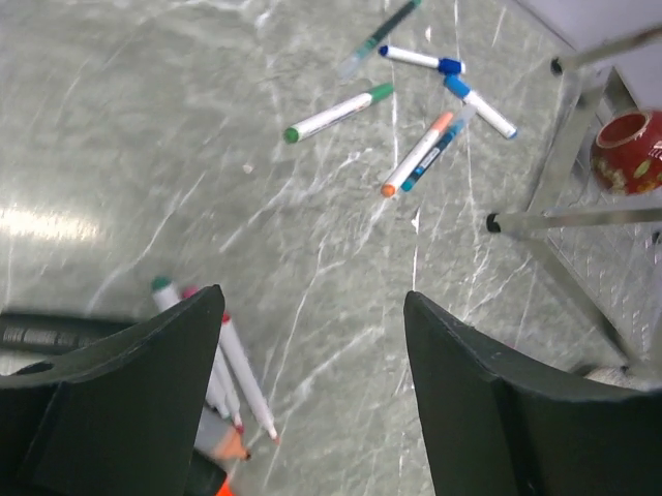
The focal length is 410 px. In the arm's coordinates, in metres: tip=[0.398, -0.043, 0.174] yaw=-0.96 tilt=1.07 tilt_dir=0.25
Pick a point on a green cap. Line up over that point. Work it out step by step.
Green cap: pixel (380, 92)
Going straight down, the gripper lands at: (200, 290)
Error right in the picture: about 0.149 m
Error up in the picture: about 0.179 m
Picture right, in the arm's axes = (cos(yaw), sin(yaw)) = (cos(-0.96), sin(-0.96)) = (0.574, -0.819)
Picture up, in the arm's axes = (-sin(yaw), cos(yaw)) = (0.819, 0.574)
Move = error right * picture right + error up * picture up = 0.149 * (0.574, -0.819) + 0.179 * (0.819, 0.574) = (0.232, -0.019) m
Target = tip + move = (0.398, -0.043) + (0.232, -0.019) = (0.630, -0.062) m
Length of the move = sqrt(0.232^2 + (-0.019)^2) = 0.233 m
Lined up before moving (within 0.02 m)? 0.233 >= 0.02, so no
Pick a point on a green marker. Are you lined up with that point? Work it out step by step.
Green marker: pixel (325, 119)
Going straight down, the gripper lands at: (200, 290)
Error right in the picture: about 0.094 m
Error up in the picture: about 0.142 m
Picture right, in the arm's axes = (cos(yaw), sin(yaw)) = (cos(-0.96), sin(-0.96)) = (0.574, -0.819)
Picture up, in the arm's axes = (-sin(yaw), cos(yaw)) = (0.819, 0.574)
Move = error right * picture right + error up * picture up = 0.094 * (0.574, -0.819) + 0.142 * (0.819, 0.574) = (0.170, 0.005) m
Target = tip + move = (0.398, -0.043) + (0.170, 0.005) = (0.568, -0.038) m
Length of the move = sqrt(0.170^2 + 0.005^2) = 0.170 m
Lined up (within 0.02 m)? 0.170 >= 0.02, so no
